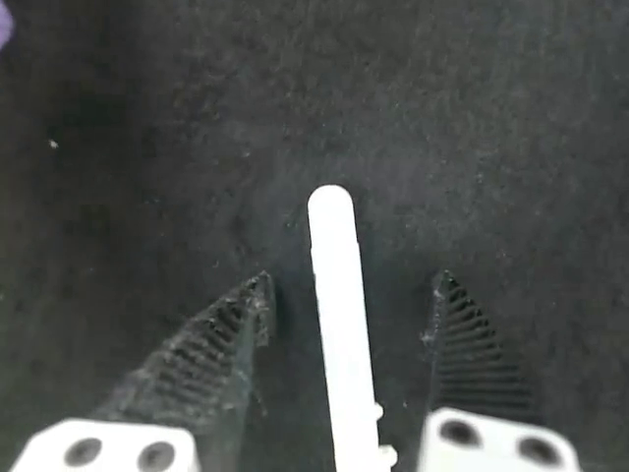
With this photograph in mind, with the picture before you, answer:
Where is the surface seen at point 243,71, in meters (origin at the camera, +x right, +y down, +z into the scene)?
(-0.017, -0.041, 0.113)

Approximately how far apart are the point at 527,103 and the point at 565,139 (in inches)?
0.55

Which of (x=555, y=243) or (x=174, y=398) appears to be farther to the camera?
(x=555, y=243)

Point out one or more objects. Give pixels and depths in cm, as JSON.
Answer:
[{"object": "white pen", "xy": [334, 315], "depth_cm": 12.2}]

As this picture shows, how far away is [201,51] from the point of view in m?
0.113

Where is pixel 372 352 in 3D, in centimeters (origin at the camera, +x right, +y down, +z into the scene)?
(1.8, 3.4, 12.7)

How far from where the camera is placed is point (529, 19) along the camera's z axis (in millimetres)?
111

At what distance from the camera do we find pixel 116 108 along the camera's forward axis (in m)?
0.115

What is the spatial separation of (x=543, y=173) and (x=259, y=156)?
75 mm

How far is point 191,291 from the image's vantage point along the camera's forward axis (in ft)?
0.402

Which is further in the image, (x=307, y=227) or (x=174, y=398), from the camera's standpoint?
(x=307, y=227)

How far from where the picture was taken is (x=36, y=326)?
0.125m

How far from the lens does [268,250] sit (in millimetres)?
121

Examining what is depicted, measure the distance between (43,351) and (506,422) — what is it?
0.120 meters

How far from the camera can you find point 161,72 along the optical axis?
0.113 meters

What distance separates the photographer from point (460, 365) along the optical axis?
94 millimetres
